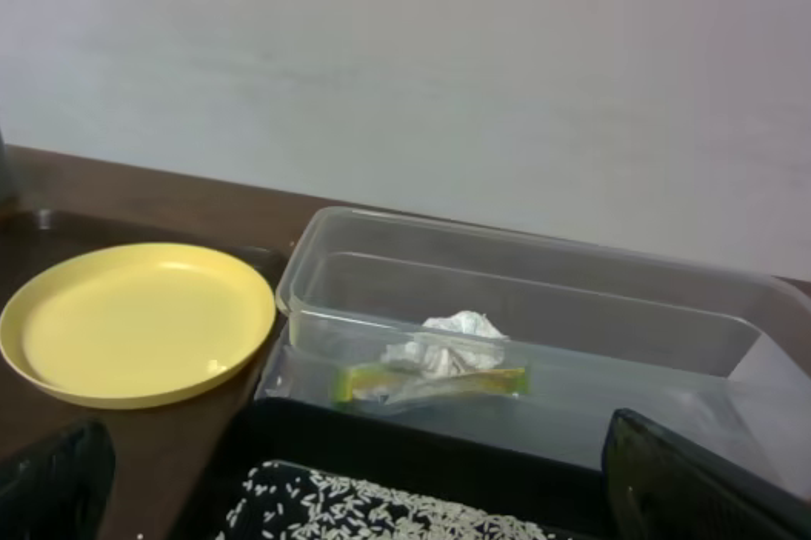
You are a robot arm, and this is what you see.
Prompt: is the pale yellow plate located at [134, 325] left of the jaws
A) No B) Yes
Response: B)

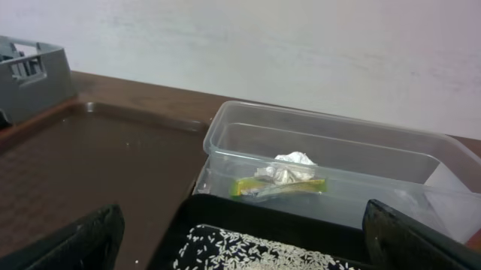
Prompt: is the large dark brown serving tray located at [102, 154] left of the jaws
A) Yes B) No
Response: A)

